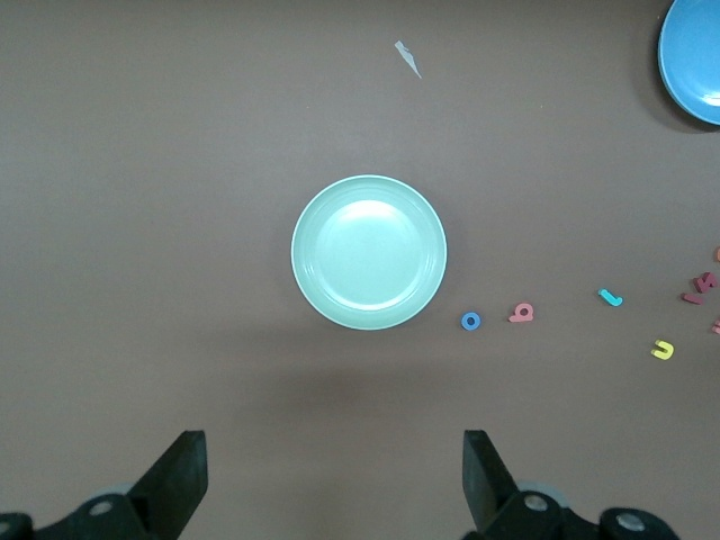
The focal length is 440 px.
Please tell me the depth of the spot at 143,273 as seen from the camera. Approximately 57.4 cm.
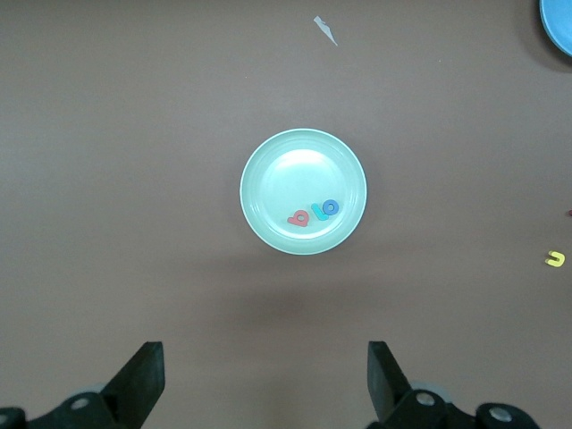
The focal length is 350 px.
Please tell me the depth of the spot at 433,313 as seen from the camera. Approximately 58.5 cm.
